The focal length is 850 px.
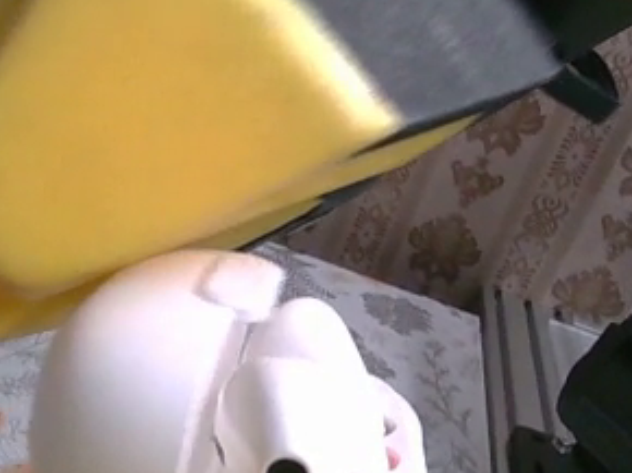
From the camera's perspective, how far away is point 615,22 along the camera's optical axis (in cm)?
11.5

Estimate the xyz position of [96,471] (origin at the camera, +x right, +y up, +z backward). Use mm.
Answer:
(-17, -18, -63)

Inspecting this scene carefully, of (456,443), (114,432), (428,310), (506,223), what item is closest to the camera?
(114,432)

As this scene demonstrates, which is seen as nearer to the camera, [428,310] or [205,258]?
[205,258]

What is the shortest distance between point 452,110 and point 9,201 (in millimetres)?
42

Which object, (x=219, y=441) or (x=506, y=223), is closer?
(x=219, y=441)

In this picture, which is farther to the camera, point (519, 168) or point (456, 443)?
point (519, 168)

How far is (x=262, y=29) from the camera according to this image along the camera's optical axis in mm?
72

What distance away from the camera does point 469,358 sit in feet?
2.216

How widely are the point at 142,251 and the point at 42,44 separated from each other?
19 millimetres

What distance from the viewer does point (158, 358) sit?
0.067 metres

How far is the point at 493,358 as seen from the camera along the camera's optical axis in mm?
684

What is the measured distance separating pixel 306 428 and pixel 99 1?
0.039m

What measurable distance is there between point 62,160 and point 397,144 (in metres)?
0.032

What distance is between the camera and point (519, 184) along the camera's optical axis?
0.751 m

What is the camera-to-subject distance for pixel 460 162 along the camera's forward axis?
2.459 ft

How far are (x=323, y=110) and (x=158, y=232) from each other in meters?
0.018

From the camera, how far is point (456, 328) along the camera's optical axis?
2.334 ft

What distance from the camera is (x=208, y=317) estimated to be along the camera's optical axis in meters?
0.072

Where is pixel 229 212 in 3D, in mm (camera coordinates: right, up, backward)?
(-8, 2, -75)

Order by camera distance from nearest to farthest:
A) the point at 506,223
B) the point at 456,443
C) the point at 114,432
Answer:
1. the point at 114,432
2. the point at 456,443
3. the point at 506,223

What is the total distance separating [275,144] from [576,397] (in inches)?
16.51

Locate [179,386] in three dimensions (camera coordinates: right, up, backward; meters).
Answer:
(-0.011, -0.012, -0.066)
